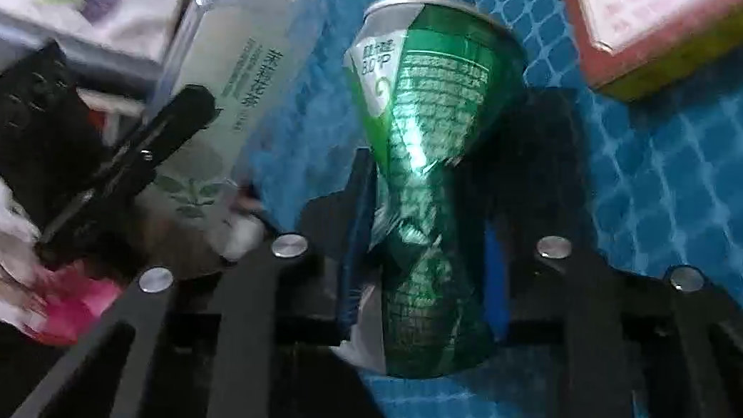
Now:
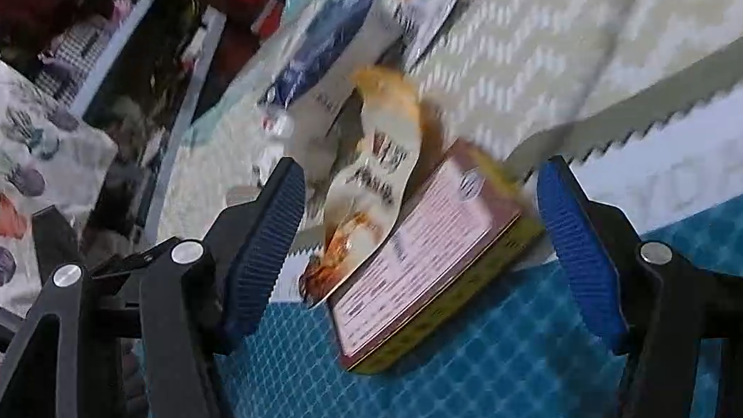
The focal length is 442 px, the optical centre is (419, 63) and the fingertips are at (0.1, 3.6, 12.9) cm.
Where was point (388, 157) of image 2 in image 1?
out of view
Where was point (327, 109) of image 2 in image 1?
out of view
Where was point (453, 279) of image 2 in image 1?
out of view
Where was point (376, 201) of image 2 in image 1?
out of view
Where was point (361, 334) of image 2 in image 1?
[642, 5]
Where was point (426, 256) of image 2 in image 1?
out of view
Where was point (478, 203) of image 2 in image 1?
out of view
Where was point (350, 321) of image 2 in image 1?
out of view
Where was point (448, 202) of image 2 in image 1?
out of view
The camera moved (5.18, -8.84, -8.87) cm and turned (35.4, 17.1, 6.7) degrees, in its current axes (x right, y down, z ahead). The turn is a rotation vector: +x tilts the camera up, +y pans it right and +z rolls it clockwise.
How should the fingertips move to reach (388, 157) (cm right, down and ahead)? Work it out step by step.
Same point in image 1: out of view, so can't triangulate
Depth by eye ≈ 23.4 cm
Right of the camera = (x - centre x) × depth / focal length = (388 - 419) × 23.4 / 442 = -1.6 cm
Down from the camera = (y - centre y) × depth / focal length = (157 - 63) × 23.4 / 442 = 5.0 cm
From the fingertips = (right, down, depth) - fingertips = (-1.6, 5.0, 23.4) - (0.1, 3.6, 12.9) = (-1.7, 1.4, 10.5) cm
Would the fingertips close on that exact spot? no
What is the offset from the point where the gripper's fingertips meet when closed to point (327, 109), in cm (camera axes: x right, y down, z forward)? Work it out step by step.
Same point in image 1: out of view, so can't triangulate
Depth by eye ≈ 32.1 cm
Right of the camera = (x - centre x) × depth / focal length = (327 - 419) × 32.1 / 442 = -6.7 cm
Down from the camera = (y - centre y) × depth / focal length = (109 - 63) × 32.1 / 442 = 3.3 cm
From the fingertips = (right, down, depth) - fingertips = (-6.7, 3.3, 32.1) - (0.1, 3.6, 12.9) = (-6.8, -0.3, 19.2) cm
Would the fingertips close on that exact spot? no
